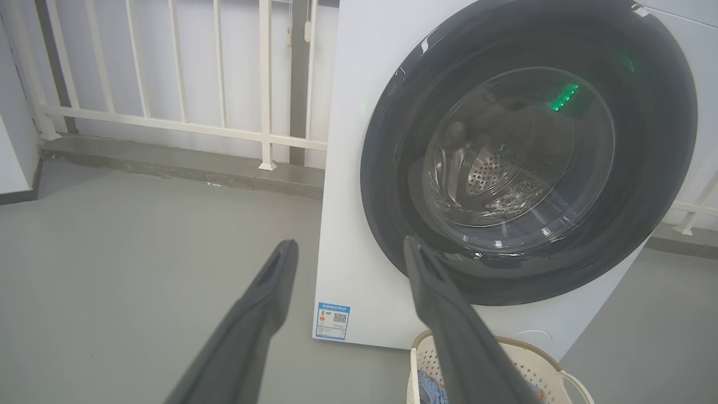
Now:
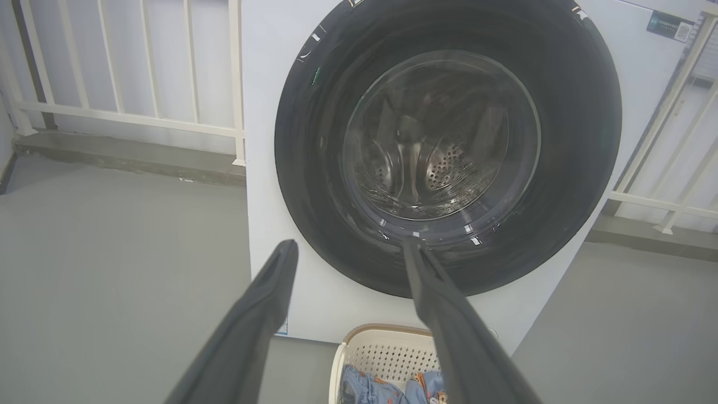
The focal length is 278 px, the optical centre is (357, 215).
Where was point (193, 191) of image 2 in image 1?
[222, 195]
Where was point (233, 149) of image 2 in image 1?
[259, 153]
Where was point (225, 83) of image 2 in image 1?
[253, 88]
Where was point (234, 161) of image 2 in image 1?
[260, 165]
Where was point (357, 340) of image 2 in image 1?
[423, 346]
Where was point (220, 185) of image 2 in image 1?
[247, 189]
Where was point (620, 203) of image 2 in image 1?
hidden
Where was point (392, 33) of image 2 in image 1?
[488, 50]
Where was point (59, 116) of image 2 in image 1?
[82, 120]
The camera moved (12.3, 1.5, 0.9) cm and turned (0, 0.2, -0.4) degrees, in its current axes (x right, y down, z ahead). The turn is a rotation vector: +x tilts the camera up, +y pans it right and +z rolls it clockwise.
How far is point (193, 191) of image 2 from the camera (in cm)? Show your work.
In image 1: (222, 195)
Lens distortion: small
With the camera's turn undone = (222, 195) rotated by (0, -0.2, 0.4) degrees = (221, 194)
Disparity in x = 221 - 193 = 28 px
Pixels from centre = 221 - 357 = -136 px
Depth = (focal length * move right - pixels from centre * move ahead) / disparity = (278 * 12.3 - (-136) * 0.9) / 28 = (3419.4 - (-122.4)) / 28 = 3541.8 / 28 = 126.5 cm
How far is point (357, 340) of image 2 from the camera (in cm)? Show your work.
In image 1: (423, 346)
Lens distortion: small
With the camera's turn undone = (423, 346) rotated by (0, -0.2, 0.4) degrees = (421, 346)
Disparity in x = 421 - 357 = 64 px
Pixels from centre = 421 - 357 = 64 px
Depth = (focal length * move right - pixels from centre * move ahead) / disparity = (278 * 12.3 - 64 * 0.9) / 64 = (3419.4 - 57.6) / 64 = 3361.8 / 64 = 52.5 cm
